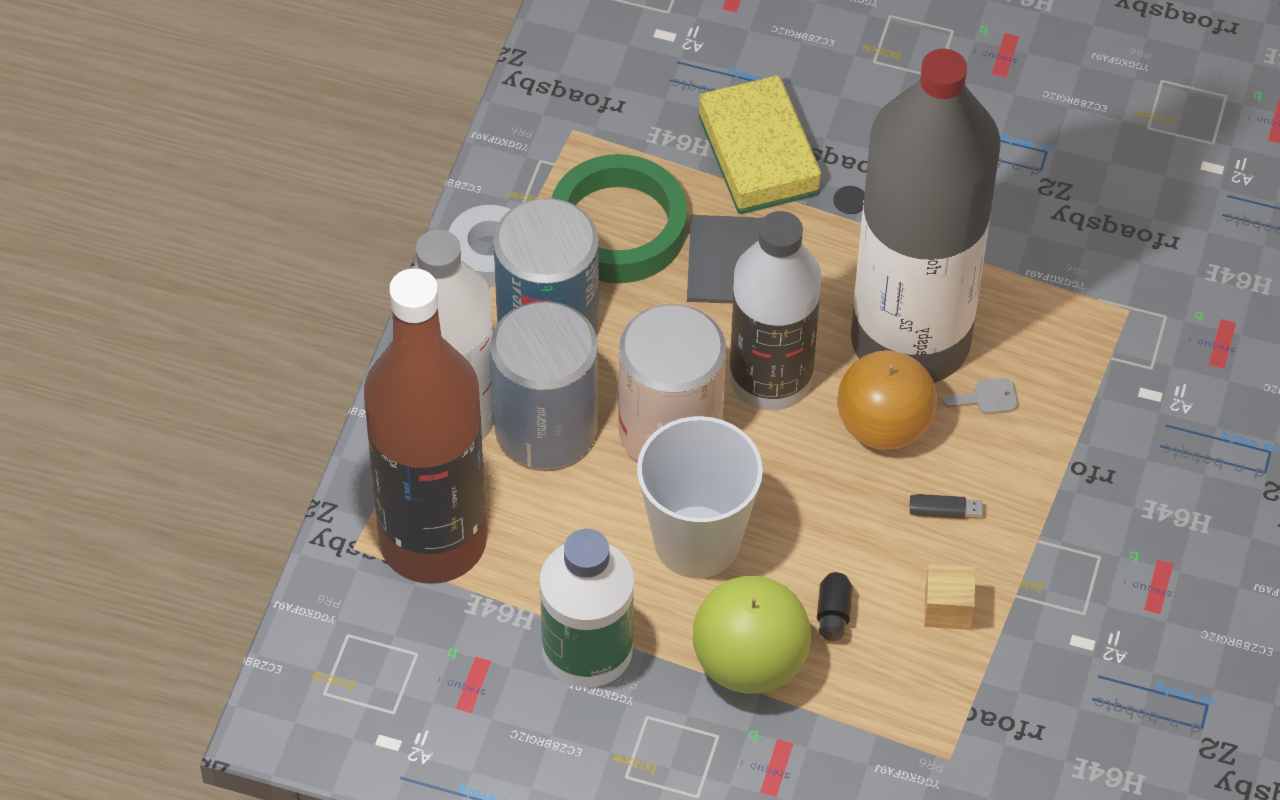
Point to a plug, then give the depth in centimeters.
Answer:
(834, 605), 245.8 centimeters

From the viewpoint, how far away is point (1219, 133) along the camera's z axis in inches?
107.01

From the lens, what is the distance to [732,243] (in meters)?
2.651

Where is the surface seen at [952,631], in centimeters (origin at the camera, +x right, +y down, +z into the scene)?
(21.6, 16.0, 247.4)

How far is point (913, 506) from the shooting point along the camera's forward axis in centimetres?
251.9

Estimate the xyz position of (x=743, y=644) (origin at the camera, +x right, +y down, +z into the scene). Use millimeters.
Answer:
(69, 163, 2390)

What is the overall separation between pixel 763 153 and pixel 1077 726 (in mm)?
511

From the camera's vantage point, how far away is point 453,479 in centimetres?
239.0

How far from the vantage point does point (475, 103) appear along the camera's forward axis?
369.5 centimetres

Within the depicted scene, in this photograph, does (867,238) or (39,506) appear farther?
(39,506)

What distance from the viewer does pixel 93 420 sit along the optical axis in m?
3.474

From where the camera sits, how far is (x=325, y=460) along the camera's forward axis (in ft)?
11.321

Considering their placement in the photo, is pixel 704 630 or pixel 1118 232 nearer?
pixel 704 630

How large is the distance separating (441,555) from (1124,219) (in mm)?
592

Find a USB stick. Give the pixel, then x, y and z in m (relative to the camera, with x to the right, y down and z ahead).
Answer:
[944, 506], at (0.214, 0.075, 2.519)

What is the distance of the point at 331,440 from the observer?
3.463 metres

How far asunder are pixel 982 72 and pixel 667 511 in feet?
1.731

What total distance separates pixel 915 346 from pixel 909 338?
0.011 m
